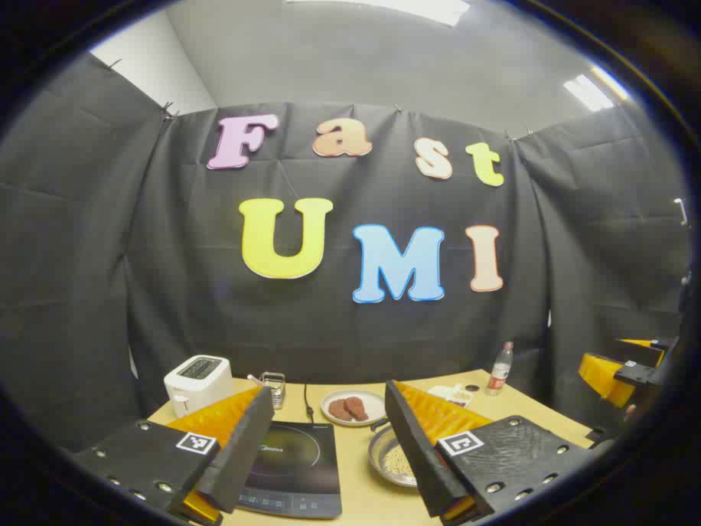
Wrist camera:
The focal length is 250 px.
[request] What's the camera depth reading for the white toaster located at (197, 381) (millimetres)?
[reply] 467
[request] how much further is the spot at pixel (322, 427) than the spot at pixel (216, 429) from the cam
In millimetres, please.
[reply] 420
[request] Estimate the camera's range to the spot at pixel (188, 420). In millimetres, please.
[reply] 76
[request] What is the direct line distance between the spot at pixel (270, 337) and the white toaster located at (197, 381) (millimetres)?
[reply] 401
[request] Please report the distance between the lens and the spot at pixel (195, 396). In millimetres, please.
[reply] 433
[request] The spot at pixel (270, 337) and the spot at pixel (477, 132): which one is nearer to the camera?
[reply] spot at pixel (270, 337)
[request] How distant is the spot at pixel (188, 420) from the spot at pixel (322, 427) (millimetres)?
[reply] 575
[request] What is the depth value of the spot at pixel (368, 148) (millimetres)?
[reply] 946
